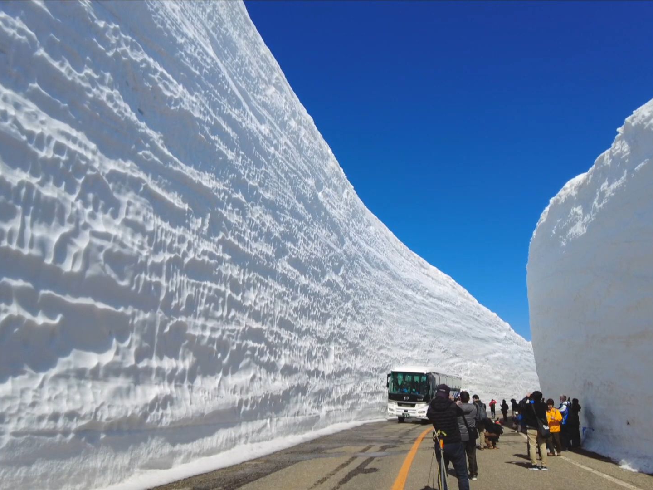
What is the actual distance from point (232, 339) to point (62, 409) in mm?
4918

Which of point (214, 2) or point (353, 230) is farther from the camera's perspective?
point (353, 230)

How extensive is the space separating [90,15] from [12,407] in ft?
19.0

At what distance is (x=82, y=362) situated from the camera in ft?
20.2

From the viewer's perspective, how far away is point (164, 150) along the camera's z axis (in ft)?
30.3

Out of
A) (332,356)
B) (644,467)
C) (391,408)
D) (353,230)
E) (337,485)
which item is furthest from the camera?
(353,230)

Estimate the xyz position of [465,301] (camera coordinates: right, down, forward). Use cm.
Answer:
(1175, 475, 4544)

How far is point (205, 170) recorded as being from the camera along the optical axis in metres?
10.9

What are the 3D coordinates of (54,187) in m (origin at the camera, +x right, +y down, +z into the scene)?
(-3.27, -0.69, 6.23)

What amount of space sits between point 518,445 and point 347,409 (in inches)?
292

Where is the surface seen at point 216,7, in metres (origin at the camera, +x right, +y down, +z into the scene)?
(-3.12, -6.76, 14.92)

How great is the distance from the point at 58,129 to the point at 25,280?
2.10 metres

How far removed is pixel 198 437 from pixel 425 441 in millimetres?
6325

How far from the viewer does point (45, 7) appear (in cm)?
686

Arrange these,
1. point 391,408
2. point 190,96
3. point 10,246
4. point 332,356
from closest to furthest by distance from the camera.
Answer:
point 10,246 < point 190,96 < point 332,356 < point 391,408

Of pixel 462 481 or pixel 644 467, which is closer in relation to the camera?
pixel 462 481

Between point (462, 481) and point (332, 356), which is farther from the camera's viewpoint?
point (332, 356)

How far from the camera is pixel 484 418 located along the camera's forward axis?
38.1 ft

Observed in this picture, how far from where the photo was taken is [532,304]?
20760 millimetres

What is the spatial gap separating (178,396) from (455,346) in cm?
3244

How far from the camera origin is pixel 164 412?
7583mm

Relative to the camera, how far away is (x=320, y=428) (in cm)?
1589

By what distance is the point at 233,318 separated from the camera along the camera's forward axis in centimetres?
1074
